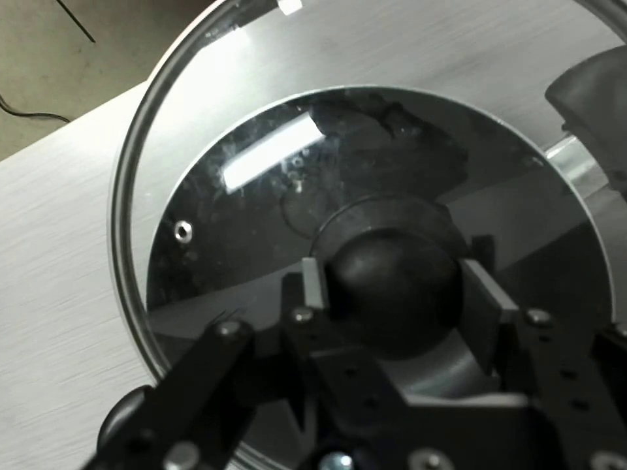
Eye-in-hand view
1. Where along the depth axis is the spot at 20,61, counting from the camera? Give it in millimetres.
I'd say 1265 mm.
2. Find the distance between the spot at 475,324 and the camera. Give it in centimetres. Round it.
15 cm.
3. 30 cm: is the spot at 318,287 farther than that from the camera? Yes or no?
No.
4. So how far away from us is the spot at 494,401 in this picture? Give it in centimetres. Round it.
Looks like 10 cm.
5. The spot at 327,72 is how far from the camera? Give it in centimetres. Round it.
It's about 34 cm away.
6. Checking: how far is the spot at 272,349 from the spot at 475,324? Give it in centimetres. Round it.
approx 7 cm
